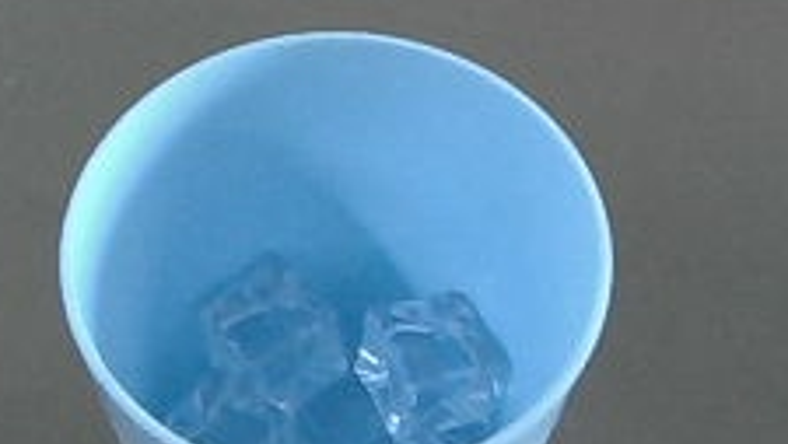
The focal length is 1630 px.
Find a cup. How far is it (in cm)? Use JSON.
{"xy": [362, 155], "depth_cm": 26.6}
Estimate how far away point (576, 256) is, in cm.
24.1
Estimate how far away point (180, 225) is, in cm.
26.1
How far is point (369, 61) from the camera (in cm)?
25.3
